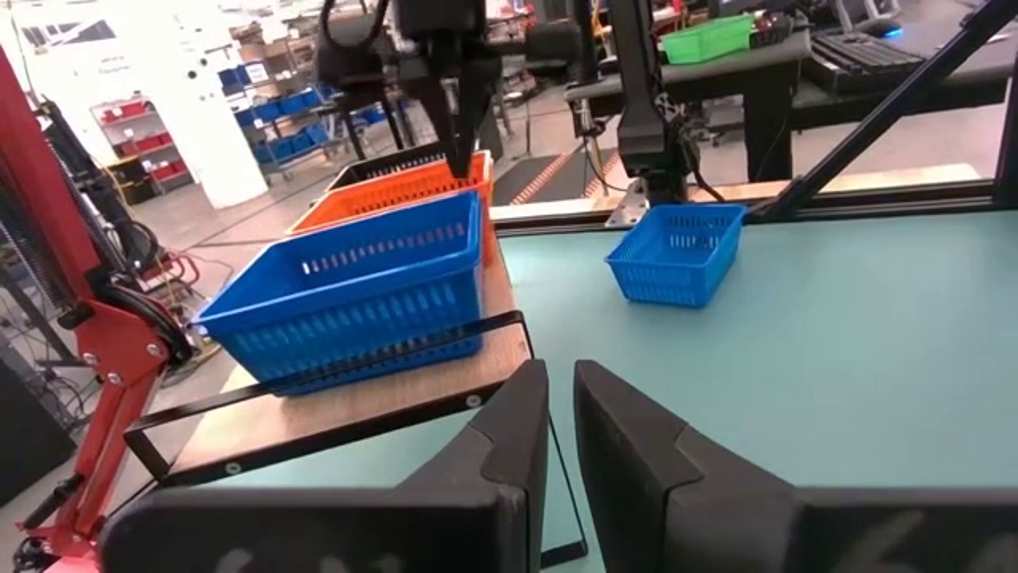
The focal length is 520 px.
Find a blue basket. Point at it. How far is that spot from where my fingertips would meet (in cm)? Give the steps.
Where the fingertips would meet: at (561, 381), depth ≈ 11.0 cm
Blue basket: at (687, 276), depth ≈ 51.0 cm
Forward = object depth − fingertip depth = 51.0 − 11.0 = 40.0 cm
Right of the fingertips ≈ 16.2 cm
Down from the fingertips ≈ -3.4 cm
Straight-line distance = √(forward² + right² + down²) = √(40.0² + 16.2² + (-3.4)²) = 43.3 cm
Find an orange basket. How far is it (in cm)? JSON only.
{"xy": [419, 183], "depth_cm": 47.9}
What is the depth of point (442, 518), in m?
0.04
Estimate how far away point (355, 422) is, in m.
0.25
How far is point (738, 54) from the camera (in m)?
0.95
